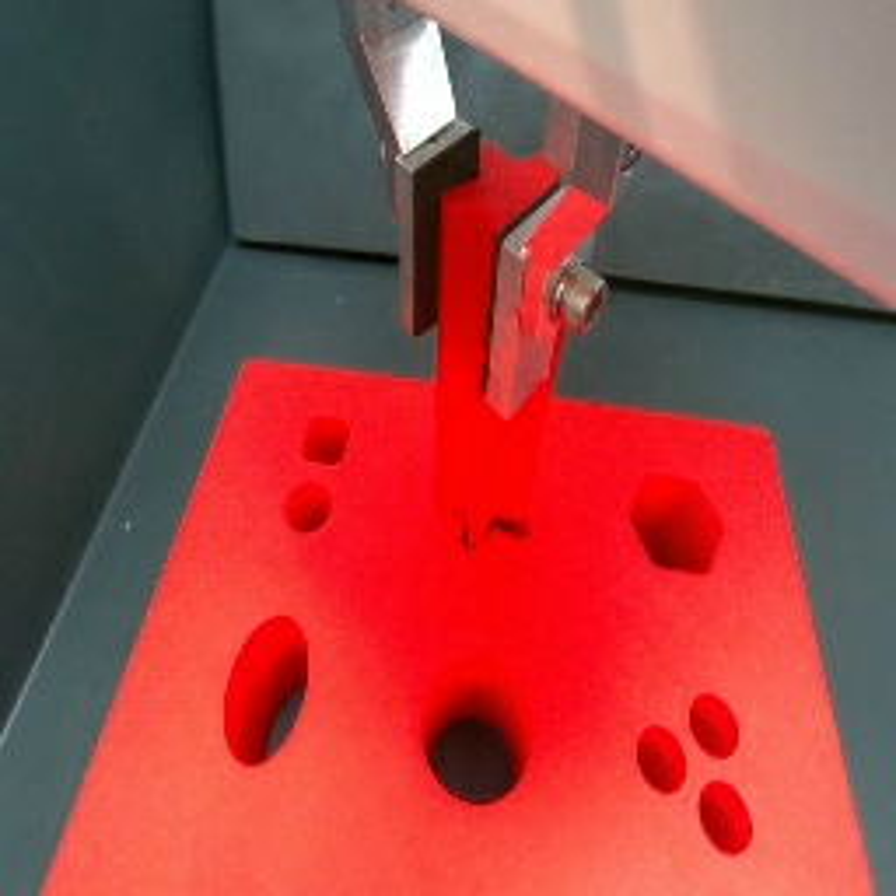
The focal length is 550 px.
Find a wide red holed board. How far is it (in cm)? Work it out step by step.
Pixel: (645, 659)
Edge pixels: (144, 628), (812, 634)
Span in the image = √((812 − 144)² + (634 − 628)²) = 668 px
True span ≈ 22.7 cm
Distance = focal length × true span ÷ span in the image = 550 × 22.7 ÷ 668 = 18.7 cm
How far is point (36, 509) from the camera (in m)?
0.236
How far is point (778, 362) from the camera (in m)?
0.309
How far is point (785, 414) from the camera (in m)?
0.292
